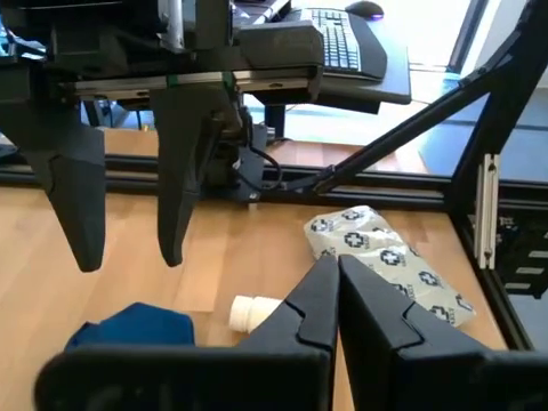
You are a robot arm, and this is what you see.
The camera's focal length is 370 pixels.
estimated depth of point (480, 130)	479 millimetres.
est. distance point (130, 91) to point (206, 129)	38 millimetres.
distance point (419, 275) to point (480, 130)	219 millimetres.
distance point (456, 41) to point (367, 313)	3649 millimetres.
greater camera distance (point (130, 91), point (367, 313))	Point (130, 91).
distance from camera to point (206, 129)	167 millimetres.
